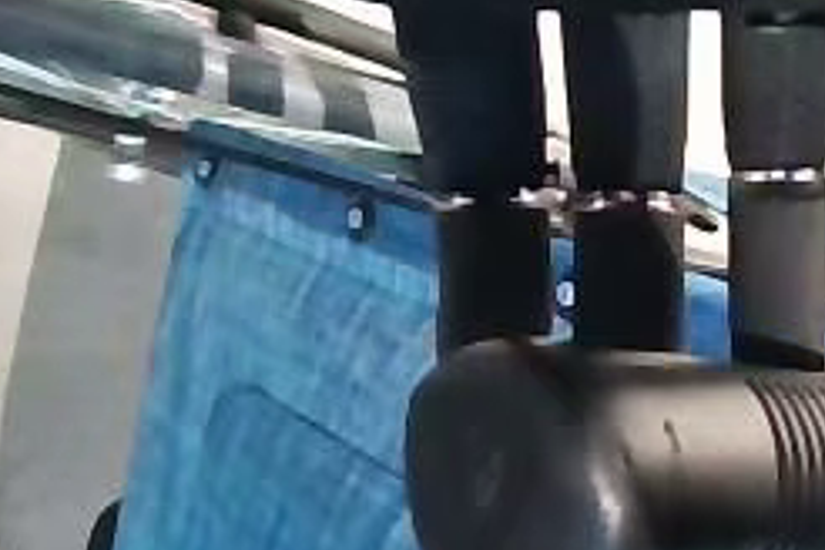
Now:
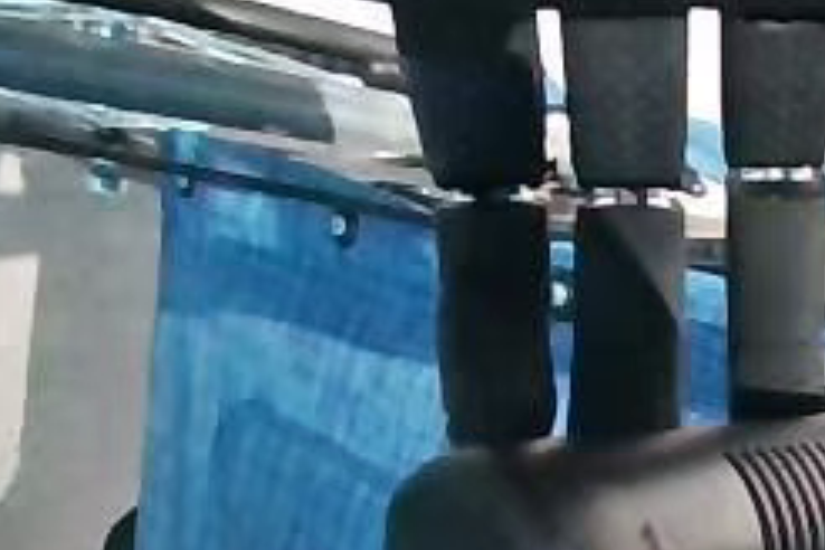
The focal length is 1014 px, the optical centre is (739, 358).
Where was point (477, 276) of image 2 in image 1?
moved
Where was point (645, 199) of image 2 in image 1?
on the gripper
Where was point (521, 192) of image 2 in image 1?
on the gripper
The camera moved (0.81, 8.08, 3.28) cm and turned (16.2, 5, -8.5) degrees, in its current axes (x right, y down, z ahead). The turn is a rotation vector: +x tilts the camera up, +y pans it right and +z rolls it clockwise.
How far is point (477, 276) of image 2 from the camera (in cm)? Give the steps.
In image 1: it moved, so can't triangulate
Depth by eye ≈ 14.9 cm
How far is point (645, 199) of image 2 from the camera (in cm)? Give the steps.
In image 1: it moves with the camera, so can't triangulate
Depth by eye ≈ 13.3 cm
